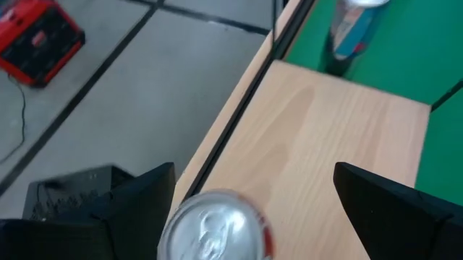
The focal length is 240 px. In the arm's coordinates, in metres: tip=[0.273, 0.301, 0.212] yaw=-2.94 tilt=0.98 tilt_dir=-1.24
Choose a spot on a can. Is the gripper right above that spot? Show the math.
Can: pixel (218, 227)
Where the gripper would land: (272, 237)
Gap right in the image ≈ -0.023 m
Gap up in the image ≈ -0.018 m (as if seen from straight overhead; perspective puts the point's pixel above the landing spot)
Image right, in the arm's axes = (cos(yaw), sin(yaw)) = (cos(-2.94), sin(-2.94)) = (-0.980, -0.200)
Image up, in the arm's axes = (-sin(yaw), cos(yaw)) = (0.200, -0.980)
Move = gap right * image right + gap up * image up = -0.023 * (-0.980, -0.200) + (-0.018) * (0.200, -0.980) = (0.019, 0.022) m
New position = tip + move = (0.273, 0.301) + (0.019, 0.022) = (0.292, 0.323) m
Distance to move = sqrt(0.019^2 + 0.022^2) = 0.029 m
Lined up (within 0.02 m)? 0.029 >= 0.02, so no
